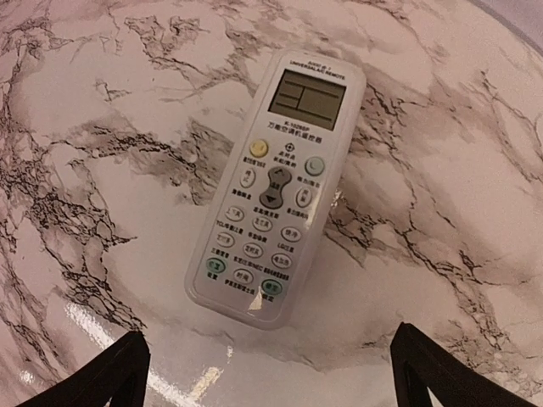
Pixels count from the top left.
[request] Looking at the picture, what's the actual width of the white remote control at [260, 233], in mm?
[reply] 47
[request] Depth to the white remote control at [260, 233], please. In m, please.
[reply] 0.120
